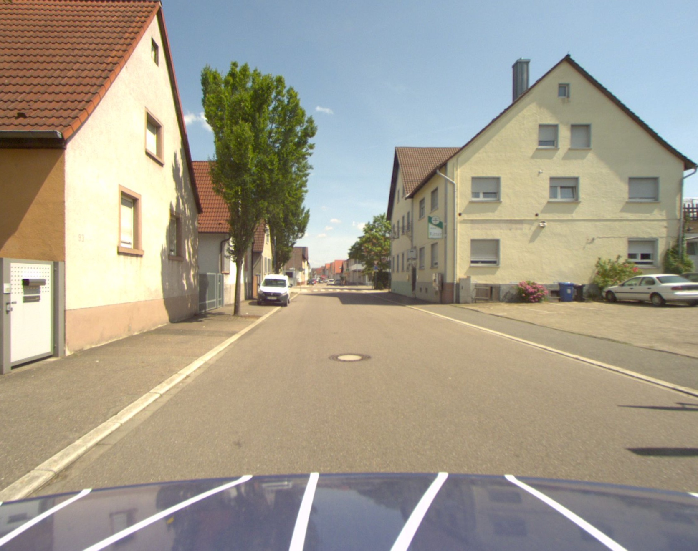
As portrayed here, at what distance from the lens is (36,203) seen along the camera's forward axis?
6.47 metres

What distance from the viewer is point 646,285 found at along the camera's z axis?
18.7m

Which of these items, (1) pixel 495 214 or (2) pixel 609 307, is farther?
(1) pixel 495 214

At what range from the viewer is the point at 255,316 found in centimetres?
1567

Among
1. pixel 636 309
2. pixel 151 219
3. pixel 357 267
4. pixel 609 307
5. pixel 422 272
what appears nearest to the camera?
pixel 151 219

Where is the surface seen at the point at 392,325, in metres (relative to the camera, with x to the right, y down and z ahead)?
(1.42, 1.72, 13.19)

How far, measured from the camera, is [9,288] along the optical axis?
546cm

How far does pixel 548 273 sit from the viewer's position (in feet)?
73.9

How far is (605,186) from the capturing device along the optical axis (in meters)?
22.7

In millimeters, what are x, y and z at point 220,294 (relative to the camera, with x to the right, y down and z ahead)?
(-6585, 988, 18748)

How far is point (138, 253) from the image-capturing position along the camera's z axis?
9470 millimetres

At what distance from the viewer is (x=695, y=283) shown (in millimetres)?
17454

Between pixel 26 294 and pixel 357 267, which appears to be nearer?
pixel 26 294

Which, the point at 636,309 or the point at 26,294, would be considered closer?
the point at 26,294

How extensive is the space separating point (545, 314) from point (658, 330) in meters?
4.76

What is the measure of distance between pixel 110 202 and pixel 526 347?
10282mm

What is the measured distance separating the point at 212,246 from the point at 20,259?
13979 mm

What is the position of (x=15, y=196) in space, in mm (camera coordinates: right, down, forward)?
(-6098, -1443, 6421)

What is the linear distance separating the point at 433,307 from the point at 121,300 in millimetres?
15340

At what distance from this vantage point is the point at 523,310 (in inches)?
706

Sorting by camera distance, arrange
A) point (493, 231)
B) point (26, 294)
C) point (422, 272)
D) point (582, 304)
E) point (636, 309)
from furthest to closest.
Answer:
point (422, 272), point (493, 231), point (582, 304), point (636, 309), point (26, 294)

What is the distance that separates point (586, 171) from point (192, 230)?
21341 mm

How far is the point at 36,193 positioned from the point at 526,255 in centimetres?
2231
